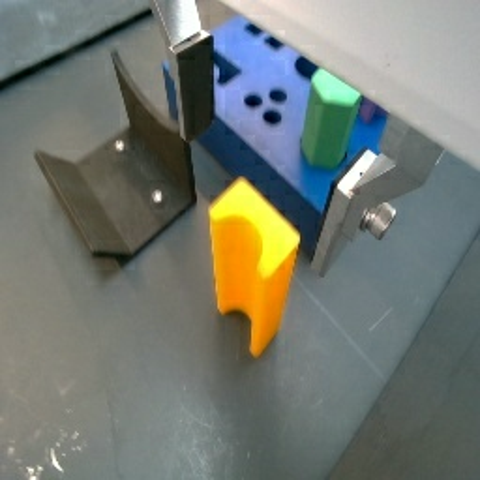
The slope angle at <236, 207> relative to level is 1 degree.
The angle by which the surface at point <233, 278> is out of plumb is 1 degree.
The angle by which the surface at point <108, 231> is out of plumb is 39 degrees.
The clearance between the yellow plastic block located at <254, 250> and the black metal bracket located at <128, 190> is 8.1 cm.
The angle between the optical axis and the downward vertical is 35 degrees.
